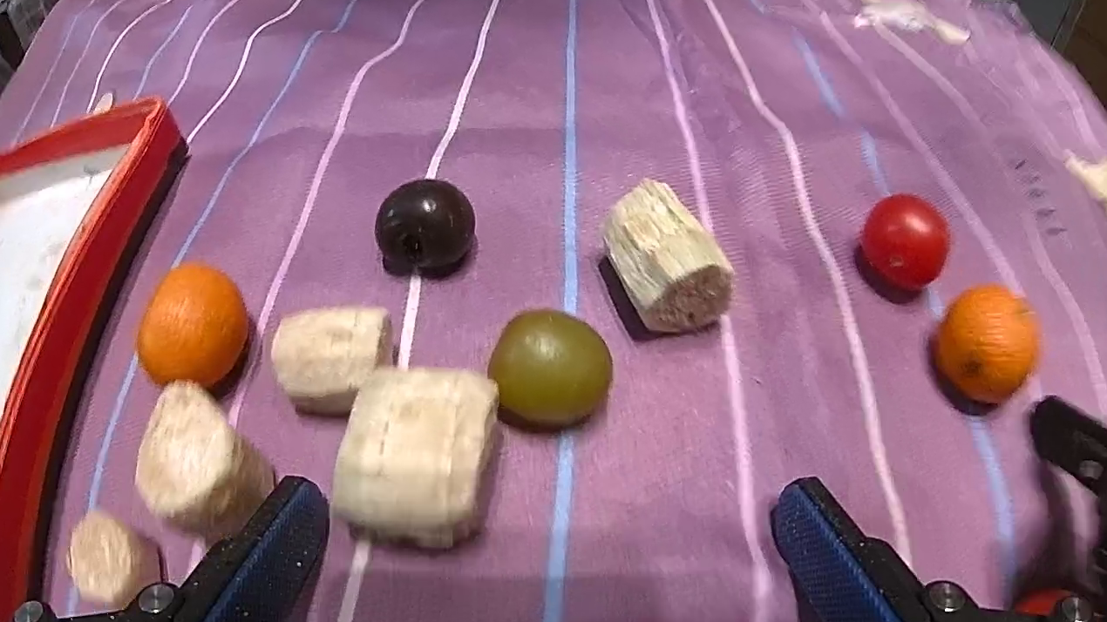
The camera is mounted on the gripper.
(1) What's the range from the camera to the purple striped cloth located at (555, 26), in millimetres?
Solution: The purple striped cloth located at (555, 26) sits about 235 mm away.
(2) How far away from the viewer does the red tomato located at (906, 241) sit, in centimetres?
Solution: Depth: 13 cm.
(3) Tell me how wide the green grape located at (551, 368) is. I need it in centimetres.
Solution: Best guess: 3 cm.
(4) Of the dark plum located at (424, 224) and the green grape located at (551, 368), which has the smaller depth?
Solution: That would be the green grape.
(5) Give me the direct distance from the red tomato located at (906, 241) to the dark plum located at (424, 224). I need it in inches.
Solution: Best guess: 5 in.
